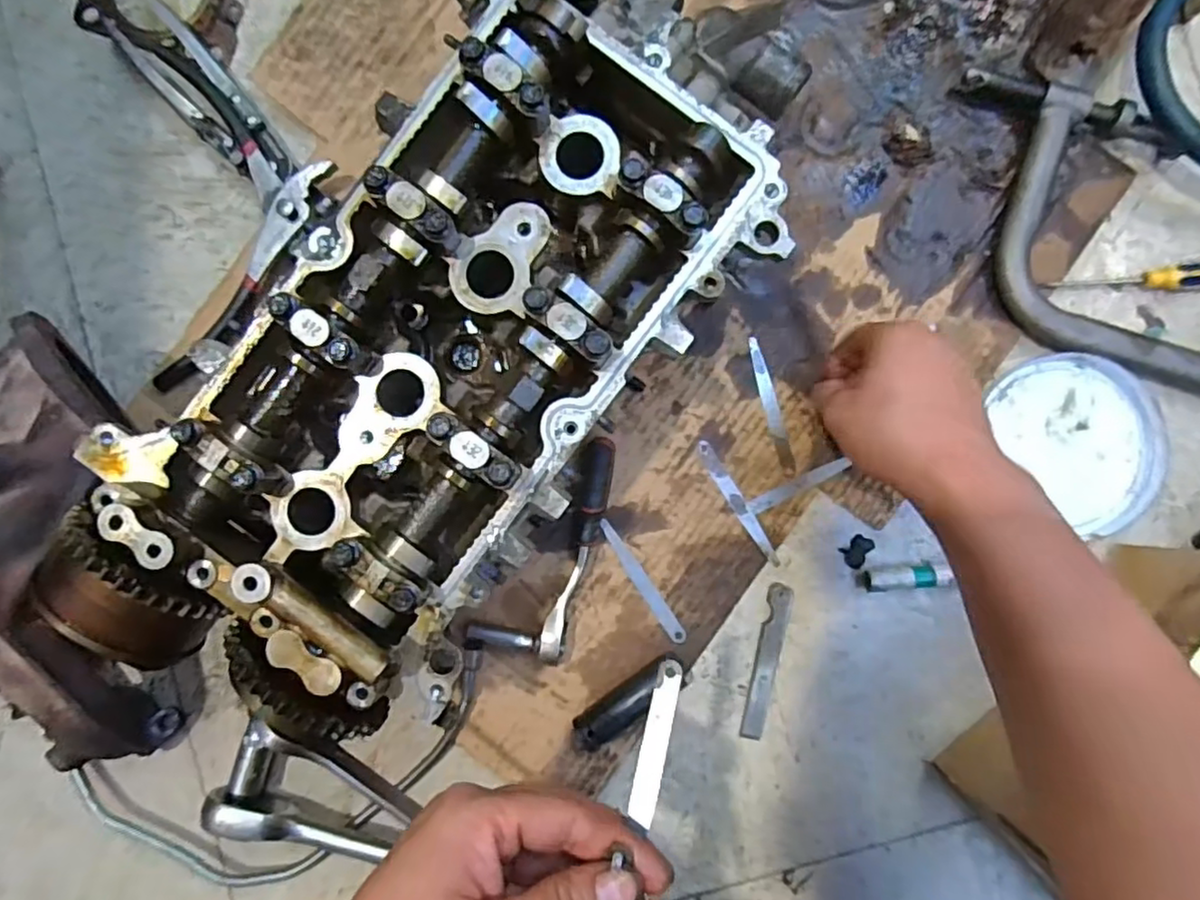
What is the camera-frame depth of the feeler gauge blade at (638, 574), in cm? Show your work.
Edges: (601, 521), (683, 643)
Real size across the view: about 10.0 cm
Apparent size = sqrt((683 - 601)^2 + (643 - 521)^2) = 147 px
Focal length: about 650 px
Distance = focal length * real size / apparent size = 650 * 10.0 / 147 = 44.2 cm
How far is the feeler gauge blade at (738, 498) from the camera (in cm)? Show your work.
Edges: (699, 442), (778, 565)
Real size across the view: about 10.0 cm
Apparent size = sqrt((778 - 699)^2 + (565 - 442)^2) = 146 px
Distance = focal length * real size / apparent size = 650 * 10.0 / 146 = 44.5 cm
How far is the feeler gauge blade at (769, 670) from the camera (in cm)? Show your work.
Edges: (783, 583), (750, 739)
Real size across the view: about 10.8 cm
Apparent size = sqrt((783 - 750)^2 + (739 - 583)^2) = 159 px
Distance = focal length * real size / apparent size = 650 * 10.8 / 159 = 44.2 cm
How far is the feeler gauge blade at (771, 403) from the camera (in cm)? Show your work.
Edges: (752, 336), (788, 471)
Real size across the view: about 9.5 cm
Apparent size = sqrt((788 - 752)^2 + (471 - 336)^2) = 140 px
Distance = focal length * real size / apparent size = 650 * 9.5 / 140 = 44.1 cm
